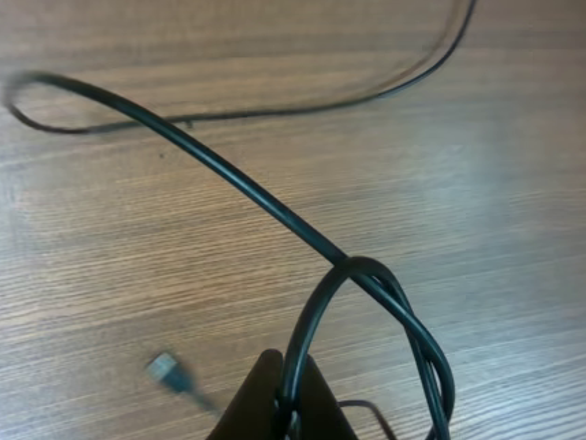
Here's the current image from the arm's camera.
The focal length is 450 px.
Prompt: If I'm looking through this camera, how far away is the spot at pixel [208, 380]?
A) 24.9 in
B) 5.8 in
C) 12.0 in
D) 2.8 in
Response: C)

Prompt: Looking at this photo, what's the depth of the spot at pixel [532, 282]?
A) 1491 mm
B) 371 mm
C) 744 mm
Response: B)

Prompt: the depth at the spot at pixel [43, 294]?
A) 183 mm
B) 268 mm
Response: B)

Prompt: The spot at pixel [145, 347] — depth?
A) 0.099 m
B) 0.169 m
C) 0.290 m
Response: C)

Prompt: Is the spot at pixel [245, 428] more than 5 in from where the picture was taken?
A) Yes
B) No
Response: B)

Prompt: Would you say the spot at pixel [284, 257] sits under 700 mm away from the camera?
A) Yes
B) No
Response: A)

